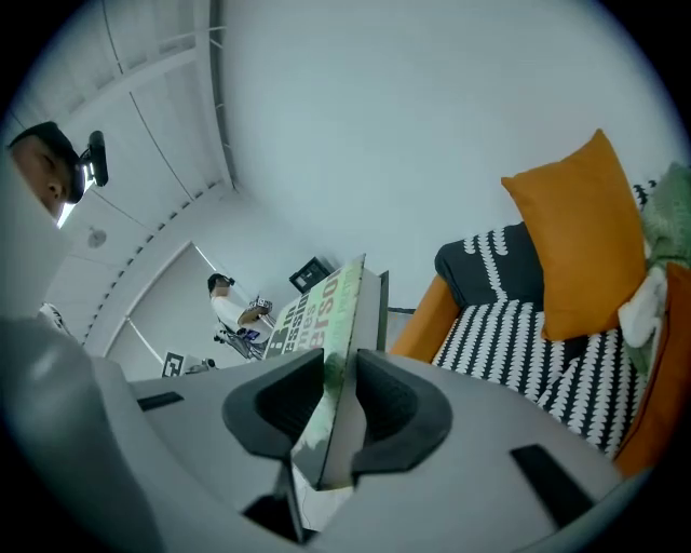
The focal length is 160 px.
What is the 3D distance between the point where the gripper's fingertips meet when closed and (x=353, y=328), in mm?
20

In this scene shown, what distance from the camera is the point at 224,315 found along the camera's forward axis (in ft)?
4.178

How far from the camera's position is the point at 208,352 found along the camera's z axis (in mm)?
1873

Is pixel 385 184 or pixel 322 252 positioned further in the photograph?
pixel 322 252

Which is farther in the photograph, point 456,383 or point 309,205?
point 309,205

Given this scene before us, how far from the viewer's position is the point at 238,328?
1315mm

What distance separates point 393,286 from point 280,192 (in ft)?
4.735

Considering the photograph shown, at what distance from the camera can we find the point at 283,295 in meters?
2.255

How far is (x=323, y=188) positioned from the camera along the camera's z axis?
1.085 m

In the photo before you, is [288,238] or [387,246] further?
[288,238]

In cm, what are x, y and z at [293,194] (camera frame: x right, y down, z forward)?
(-47.9, -72.8, 139.6)

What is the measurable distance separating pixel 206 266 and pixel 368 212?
2502 millimetres

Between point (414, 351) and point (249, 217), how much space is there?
2.657 metres

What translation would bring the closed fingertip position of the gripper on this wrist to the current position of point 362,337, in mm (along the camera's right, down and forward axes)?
(20, -7, 6)

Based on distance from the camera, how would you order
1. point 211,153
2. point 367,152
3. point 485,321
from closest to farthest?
point 485,321 < point 367,152 < point 211,153

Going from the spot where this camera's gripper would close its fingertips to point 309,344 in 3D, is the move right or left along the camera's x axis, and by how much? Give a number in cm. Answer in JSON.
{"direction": "left", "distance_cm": 2.3}

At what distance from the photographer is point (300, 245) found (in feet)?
7.317

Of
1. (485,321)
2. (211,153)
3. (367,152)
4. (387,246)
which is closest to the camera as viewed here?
(485,321)

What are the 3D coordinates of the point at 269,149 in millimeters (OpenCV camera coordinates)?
(-638, -1049, 1117)

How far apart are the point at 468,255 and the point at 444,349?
0.438m

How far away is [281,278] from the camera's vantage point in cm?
227.4

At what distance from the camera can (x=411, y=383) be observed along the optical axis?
2.48 inches

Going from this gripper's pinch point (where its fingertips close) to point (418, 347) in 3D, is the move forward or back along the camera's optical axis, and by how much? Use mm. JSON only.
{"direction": "forward", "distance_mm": 518}

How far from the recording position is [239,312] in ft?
4.260

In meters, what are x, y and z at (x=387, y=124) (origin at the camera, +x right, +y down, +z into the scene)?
(0.176, -0.617, 0.528)

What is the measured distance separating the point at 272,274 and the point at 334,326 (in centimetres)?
235.5

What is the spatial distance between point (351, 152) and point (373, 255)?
752mm
